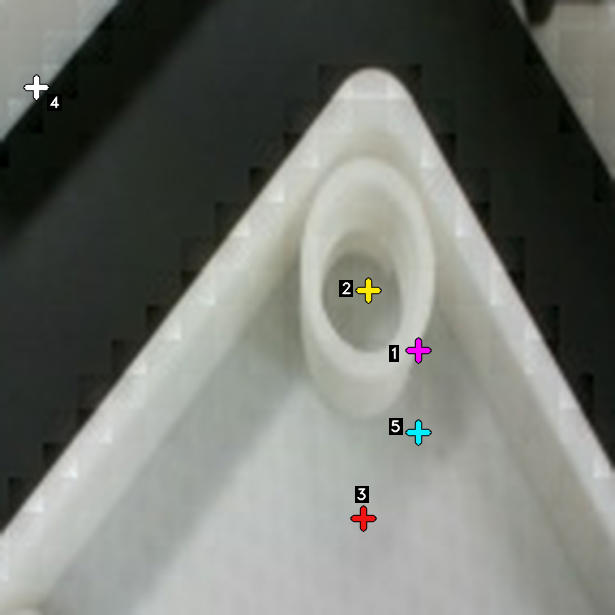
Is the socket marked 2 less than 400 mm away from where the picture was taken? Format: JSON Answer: {"estimate": true}
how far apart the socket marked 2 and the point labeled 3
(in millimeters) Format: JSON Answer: {"estimate_mm": 36}
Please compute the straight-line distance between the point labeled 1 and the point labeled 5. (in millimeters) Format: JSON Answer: {"estimate_mm": 13}
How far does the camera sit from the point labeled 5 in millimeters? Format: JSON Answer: {"estimate_mm": 187}
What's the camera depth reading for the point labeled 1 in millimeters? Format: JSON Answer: {"estimate_mm": 190}
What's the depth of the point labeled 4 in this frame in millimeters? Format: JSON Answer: {"estimate_mm": 203}
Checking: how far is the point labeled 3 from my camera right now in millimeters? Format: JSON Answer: {"estimate_mm": 183}
